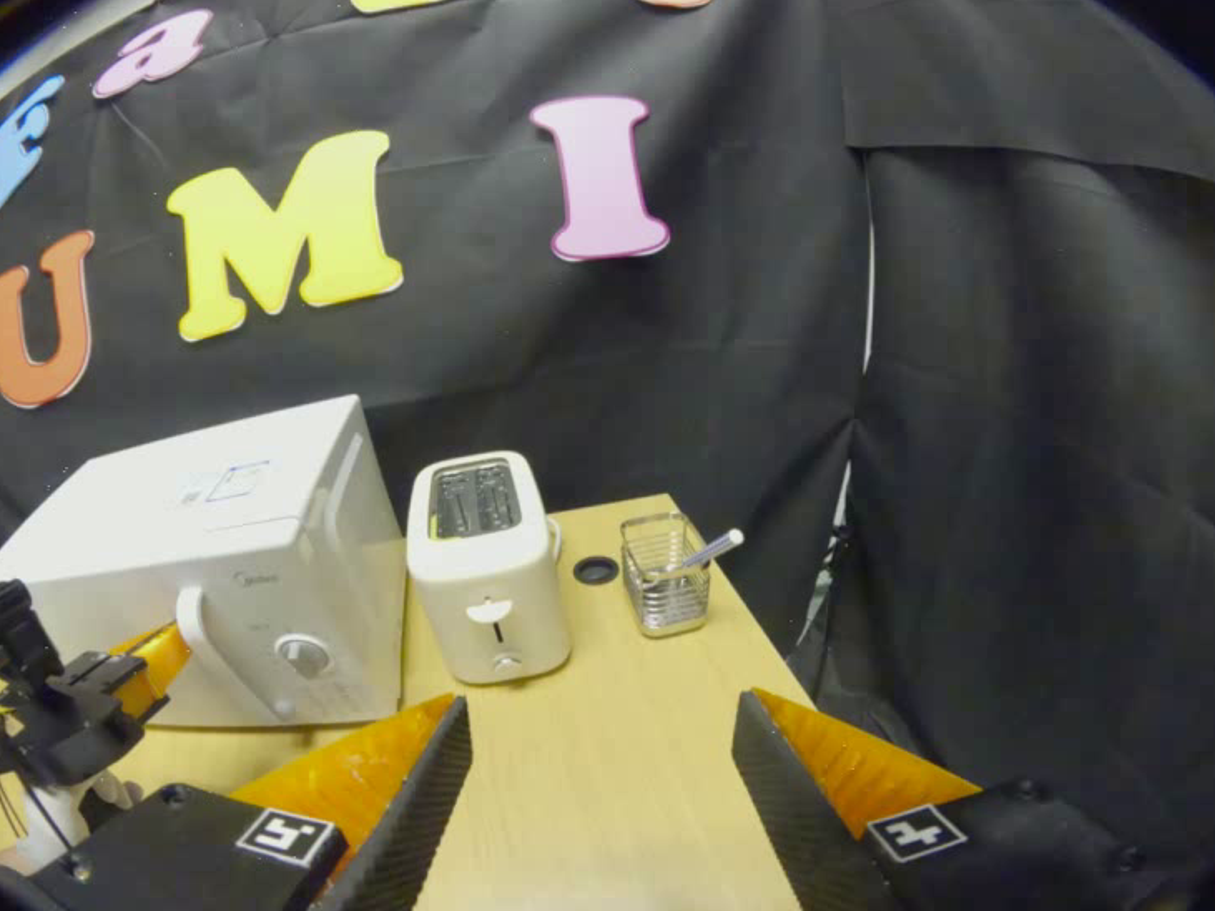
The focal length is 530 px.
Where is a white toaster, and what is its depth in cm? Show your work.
Location: (482, 537)
Opposite edges: (412, 575), (556, 561)
Size in pixels = √((556 - 412)² + (575 - 561)²) = 145 px
True size ≈ 12.3 cm
Depth = focal length · true size / size in pixels = 530 · 12.3 / 145 = 45.0 cm
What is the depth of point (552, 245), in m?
0.674
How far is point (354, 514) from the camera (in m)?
0.471
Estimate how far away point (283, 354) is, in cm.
67.6
